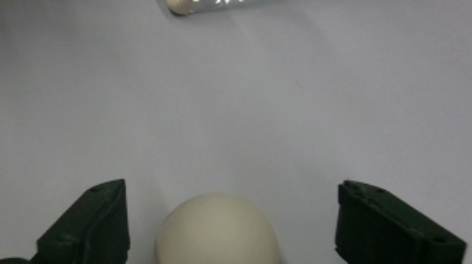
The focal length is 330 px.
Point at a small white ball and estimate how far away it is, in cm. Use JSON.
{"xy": [216, 248], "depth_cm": 9.0}
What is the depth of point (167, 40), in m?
0.18
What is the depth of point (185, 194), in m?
0.14
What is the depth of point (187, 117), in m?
0.15
